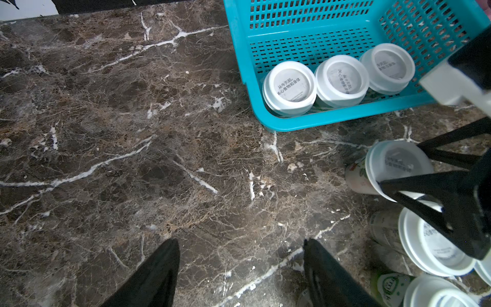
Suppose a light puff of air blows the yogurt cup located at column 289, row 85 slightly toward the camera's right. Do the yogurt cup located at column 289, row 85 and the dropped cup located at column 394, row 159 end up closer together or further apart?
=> closer together
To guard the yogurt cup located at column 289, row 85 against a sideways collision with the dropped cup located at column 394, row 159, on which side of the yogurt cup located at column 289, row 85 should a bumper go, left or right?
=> right
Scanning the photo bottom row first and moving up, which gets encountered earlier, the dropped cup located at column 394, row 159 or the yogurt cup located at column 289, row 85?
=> the dropped cup
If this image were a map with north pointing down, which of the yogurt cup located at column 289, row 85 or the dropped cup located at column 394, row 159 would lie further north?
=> the dropped cup
